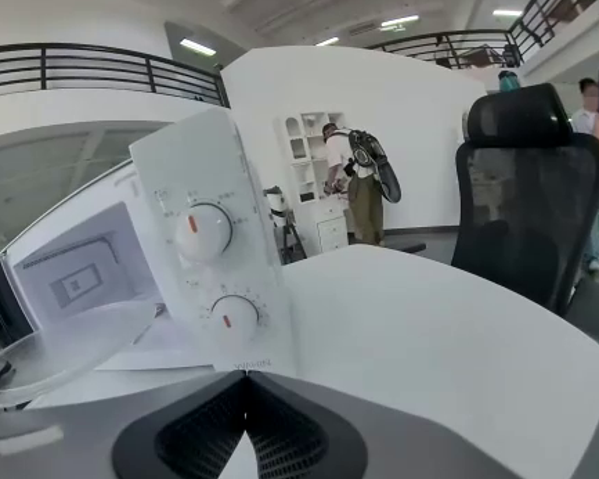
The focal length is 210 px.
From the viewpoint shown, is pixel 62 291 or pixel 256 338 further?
pixel 62 291

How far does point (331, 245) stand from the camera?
228.1cm

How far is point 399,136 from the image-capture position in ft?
7.761

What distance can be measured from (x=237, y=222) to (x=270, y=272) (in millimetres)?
43

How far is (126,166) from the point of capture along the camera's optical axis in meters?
0.139

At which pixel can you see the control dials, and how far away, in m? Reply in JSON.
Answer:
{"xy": [208, 229], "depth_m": 0.120}

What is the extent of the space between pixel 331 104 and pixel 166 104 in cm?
190.3

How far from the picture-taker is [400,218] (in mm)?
2576

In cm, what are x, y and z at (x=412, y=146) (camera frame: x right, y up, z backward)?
(136.4, 112.0, -237.5)

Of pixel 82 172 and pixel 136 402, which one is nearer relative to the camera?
pixel 136 402

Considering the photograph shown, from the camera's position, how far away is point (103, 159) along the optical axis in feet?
5.991

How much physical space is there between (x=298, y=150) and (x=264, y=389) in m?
2.459

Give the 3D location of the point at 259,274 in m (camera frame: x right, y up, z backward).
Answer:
(-0.028, -0.025, -0.145)

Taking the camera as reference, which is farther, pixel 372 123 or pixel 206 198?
pixel 372 123

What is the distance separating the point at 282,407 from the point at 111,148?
9.791ft

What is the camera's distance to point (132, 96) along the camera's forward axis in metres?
1.551

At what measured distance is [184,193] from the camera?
0.413ft

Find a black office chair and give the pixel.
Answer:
(529, 190)

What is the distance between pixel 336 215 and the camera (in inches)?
88.44
